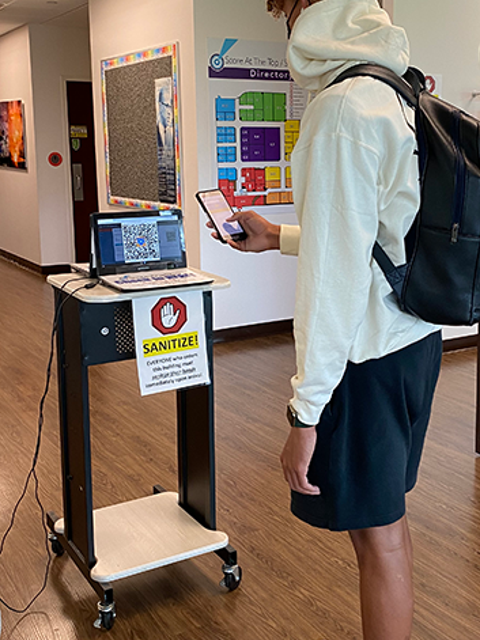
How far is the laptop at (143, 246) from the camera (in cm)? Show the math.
Edge pixels: (93, 276), (211, 276)
Real size ≈ 35.2 cm
Size in pixels = 211 - 93 = 118 px
Focal length ≈ 830 px
Distance = focal length · real size / size in pixels = 830 · 35.2 / 118 = 247.6 cm
